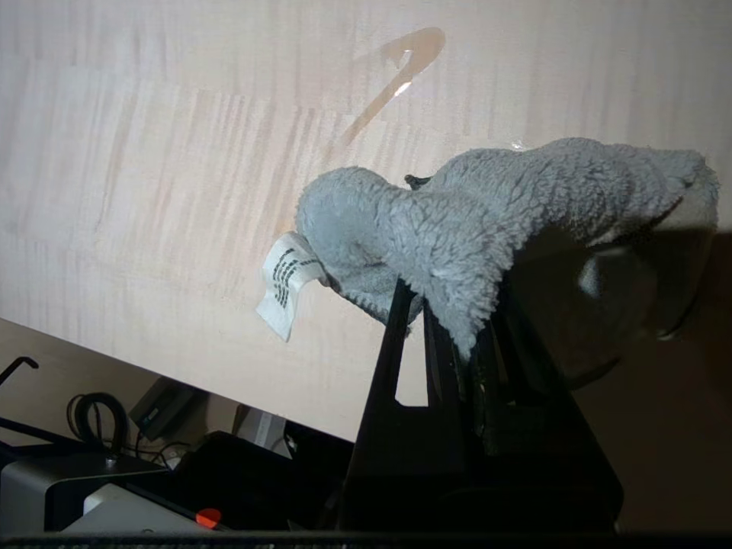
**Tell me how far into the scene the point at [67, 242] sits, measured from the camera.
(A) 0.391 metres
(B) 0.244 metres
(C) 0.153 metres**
(A) 0.391 metres

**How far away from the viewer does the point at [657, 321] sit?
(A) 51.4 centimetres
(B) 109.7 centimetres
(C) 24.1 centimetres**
(C) 24.1 centimetres

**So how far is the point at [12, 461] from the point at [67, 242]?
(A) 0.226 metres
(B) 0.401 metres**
(A) 0.226 metres

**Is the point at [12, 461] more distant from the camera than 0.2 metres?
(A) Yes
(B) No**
(A) Yes

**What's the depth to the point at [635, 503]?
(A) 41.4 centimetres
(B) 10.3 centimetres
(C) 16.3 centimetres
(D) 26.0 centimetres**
(D) 26.0 centimetres

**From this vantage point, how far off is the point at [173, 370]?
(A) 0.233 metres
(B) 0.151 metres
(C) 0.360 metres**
(C) 0.360 metres

